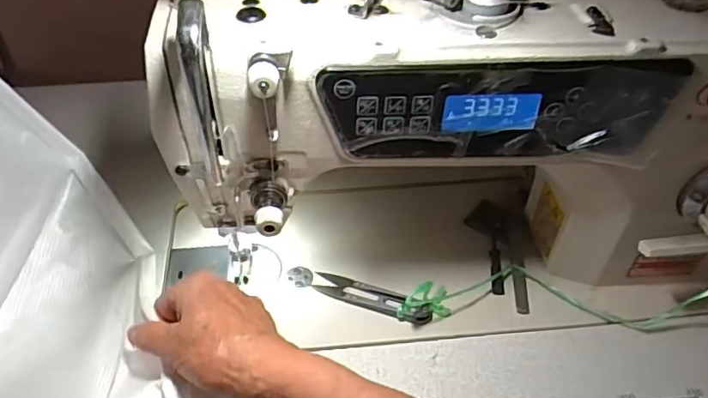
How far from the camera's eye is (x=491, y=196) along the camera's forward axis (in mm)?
522

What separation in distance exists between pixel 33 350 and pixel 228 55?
0.855ft

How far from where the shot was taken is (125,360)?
0.39 m

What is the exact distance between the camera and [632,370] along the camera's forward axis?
16.02 inches

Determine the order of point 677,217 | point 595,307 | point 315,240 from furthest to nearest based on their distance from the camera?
point 315,240
point 595,307
point 677,217

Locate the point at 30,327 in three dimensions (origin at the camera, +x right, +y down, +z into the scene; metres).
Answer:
(-0.238, 0.095, 0.408)

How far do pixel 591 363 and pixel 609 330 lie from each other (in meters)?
0.03

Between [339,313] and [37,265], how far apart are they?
0.24m

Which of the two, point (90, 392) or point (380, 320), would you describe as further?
point (380, 320)

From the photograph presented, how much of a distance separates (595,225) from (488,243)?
0.09 meters

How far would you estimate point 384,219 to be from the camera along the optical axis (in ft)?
1.68

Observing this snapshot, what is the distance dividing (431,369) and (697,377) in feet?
0.60

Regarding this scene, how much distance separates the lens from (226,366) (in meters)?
0.32

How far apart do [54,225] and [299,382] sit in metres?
0.26

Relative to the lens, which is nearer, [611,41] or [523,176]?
[611,41]

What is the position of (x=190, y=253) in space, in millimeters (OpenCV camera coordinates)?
(-143, 48, 493)

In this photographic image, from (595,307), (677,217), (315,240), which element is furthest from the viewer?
(315,240)

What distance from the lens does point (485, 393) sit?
393 mm

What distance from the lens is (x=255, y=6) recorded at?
0.34 metres

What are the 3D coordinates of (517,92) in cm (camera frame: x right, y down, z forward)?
(9.2, -5.9, 33.2)

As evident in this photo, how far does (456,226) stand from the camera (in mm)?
501

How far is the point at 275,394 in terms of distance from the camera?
1.023ft

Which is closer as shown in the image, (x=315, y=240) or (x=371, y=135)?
(x=371, y=135)
